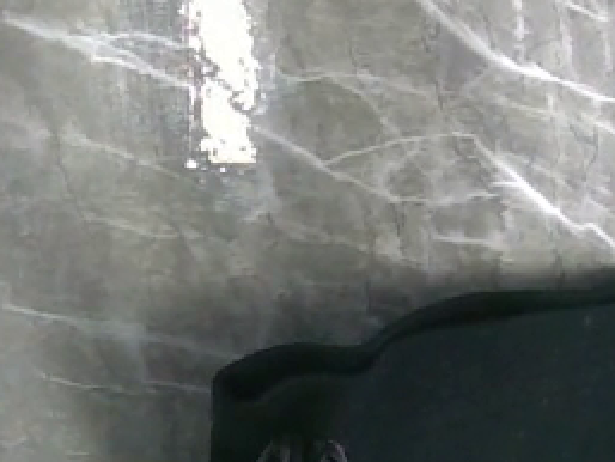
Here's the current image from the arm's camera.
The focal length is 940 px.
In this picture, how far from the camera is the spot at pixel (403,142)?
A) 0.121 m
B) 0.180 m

B

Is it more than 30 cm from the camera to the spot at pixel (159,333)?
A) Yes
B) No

B

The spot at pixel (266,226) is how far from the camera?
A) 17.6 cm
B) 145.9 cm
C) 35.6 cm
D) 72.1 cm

A

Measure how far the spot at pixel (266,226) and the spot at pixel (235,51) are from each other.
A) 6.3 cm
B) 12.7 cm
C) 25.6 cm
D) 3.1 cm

D

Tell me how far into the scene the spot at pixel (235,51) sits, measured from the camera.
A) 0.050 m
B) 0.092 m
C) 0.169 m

C

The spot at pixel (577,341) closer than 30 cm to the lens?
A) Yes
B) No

A

